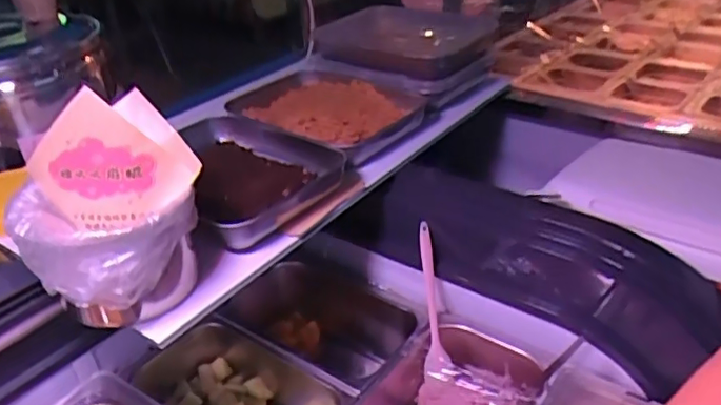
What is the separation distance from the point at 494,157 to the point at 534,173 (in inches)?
3.74

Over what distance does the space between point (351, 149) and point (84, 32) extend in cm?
41.6

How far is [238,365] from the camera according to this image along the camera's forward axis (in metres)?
0.810

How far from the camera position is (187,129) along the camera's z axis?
810 mm

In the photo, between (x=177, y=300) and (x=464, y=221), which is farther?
(x=464, y=221)

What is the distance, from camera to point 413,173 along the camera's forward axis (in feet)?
2.597

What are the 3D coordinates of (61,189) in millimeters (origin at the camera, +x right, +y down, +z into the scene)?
(-264, -11, 552)

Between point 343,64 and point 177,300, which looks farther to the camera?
point 343,64

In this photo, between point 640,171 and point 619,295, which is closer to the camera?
point 619,295

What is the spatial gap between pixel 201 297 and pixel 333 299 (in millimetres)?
305

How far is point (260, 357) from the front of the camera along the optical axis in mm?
814

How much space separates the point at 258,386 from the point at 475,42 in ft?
2.059

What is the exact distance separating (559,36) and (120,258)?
169.1 centimetres

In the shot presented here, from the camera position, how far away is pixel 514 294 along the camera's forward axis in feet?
2.606

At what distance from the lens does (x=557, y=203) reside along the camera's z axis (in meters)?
0.748

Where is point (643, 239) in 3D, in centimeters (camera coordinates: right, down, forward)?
(31.5, 4.1, 69.6)

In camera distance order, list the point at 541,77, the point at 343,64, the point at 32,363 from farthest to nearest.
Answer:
the point at 541,77 → the point at 343,64 → the point at 32,363

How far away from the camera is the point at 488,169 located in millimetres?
1079

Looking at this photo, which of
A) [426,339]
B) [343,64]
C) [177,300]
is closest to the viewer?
[177,300]

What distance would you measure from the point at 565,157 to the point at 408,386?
52.8 centimetres

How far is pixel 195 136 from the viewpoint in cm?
81.5

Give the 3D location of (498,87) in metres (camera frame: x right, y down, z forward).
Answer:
(0.237, -0.197, 1.079)

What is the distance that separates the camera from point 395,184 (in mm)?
767
